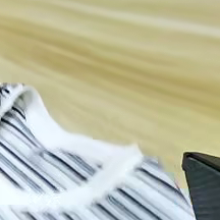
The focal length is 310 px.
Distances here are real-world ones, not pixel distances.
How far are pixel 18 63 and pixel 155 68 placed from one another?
161mm

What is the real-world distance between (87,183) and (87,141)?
40 mm

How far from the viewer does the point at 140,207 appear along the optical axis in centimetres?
18.1

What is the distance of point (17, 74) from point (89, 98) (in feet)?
0.34

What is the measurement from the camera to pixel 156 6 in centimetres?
40.7

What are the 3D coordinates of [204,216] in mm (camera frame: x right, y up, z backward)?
(27, -31, -89)

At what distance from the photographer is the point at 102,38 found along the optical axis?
1.219ft

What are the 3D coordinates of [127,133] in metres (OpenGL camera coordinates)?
(0.014, -0.019, -0.242)

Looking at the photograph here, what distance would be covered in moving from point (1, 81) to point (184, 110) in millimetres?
203

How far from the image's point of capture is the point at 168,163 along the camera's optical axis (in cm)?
21.3

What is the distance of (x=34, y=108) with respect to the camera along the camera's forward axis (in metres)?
0.28

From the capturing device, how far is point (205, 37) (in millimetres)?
329

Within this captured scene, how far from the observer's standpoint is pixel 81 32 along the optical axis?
395 millimetres

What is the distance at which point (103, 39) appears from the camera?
369 mm

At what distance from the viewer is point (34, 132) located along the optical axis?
0.26 m

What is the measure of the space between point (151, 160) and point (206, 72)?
0.389ft

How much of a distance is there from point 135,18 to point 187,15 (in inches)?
2.40

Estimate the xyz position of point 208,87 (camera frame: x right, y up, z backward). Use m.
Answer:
(0.082, 0.018, -0.267)
